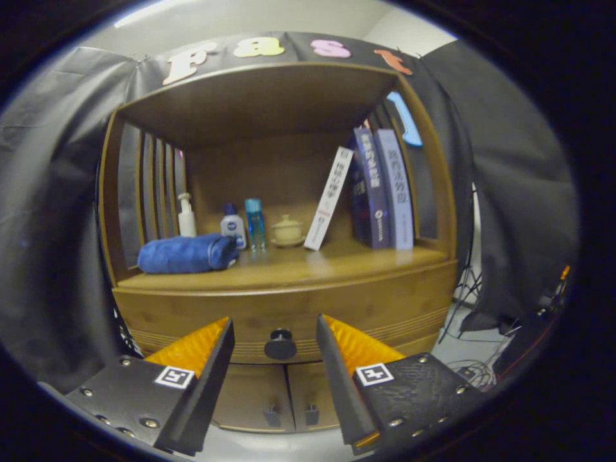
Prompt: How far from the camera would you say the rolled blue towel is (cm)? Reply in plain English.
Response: Measured from the camera, the rolled blue towel is 28.8 centimetres away.

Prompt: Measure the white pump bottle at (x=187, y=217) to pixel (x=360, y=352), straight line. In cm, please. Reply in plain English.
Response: distance from the white pump bottle at (x=187, y=217) to pixel (x=360, y=352) is roughly 51.1 centimetres

